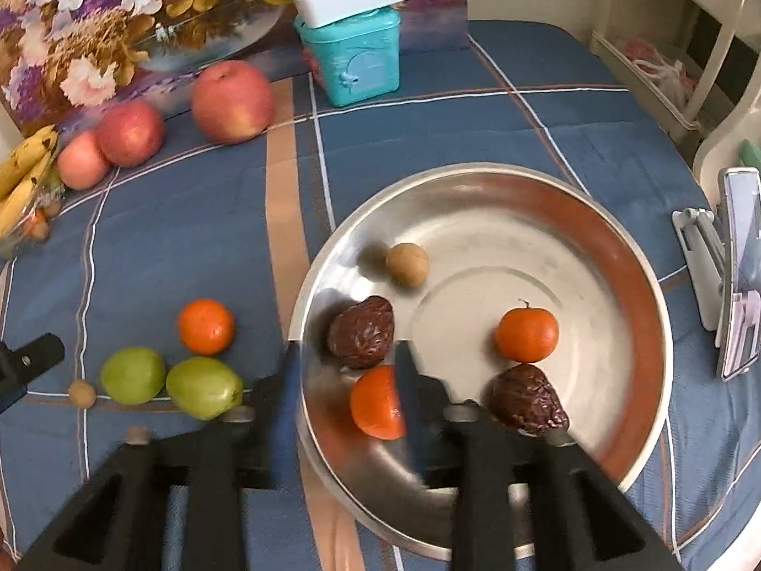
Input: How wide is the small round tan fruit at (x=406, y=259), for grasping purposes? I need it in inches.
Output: 1.0 inches
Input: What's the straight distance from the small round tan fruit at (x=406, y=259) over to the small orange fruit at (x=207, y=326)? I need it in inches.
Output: 4.9 inches
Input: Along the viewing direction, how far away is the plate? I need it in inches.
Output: 8.1 inches
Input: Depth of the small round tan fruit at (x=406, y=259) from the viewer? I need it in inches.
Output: 7.6 inches
